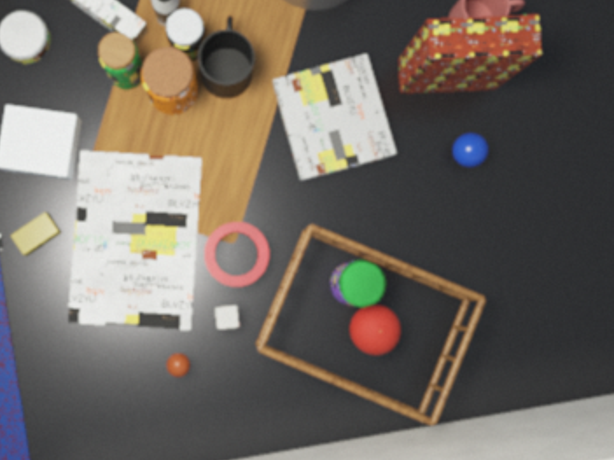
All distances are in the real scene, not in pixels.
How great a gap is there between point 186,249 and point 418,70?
48.1 centimetres

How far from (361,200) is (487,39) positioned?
1.106 ft

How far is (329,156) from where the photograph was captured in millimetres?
1354

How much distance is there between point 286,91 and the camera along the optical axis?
1355 millimetres

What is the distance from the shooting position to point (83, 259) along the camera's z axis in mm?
1322

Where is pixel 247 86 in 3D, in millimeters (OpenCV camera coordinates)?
(-103, -247, 1354)

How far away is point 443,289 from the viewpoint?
1367 mm

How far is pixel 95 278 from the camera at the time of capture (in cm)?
132.2

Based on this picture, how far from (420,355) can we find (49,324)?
2.086ft

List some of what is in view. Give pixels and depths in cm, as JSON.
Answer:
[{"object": "box", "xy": [333, 118], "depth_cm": 135.9}, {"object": "jar", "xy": [186, 32], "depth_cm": 126.5}]

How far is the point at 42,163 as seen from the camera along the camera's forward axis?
1.282 metres

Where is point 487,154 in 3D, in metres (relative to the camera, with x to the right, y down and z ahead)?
(0.308, -0.130, 1.404)

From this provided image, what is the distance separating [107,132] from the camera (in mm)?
1342

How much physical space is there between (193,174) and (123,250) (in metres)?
0.180

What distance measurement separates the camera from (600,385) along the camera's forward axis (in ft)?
4.569
